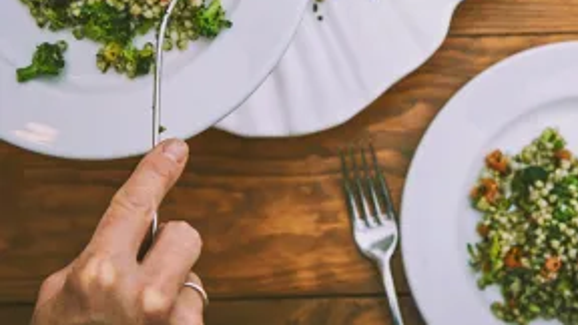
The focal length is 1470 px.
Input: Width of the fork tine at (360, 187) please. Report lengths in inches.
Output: 0.2 in
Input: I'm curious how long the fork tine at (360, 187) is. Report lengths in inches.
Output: 1.8 in
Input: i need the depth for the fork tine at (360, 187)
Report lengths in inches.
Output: 32.6 in
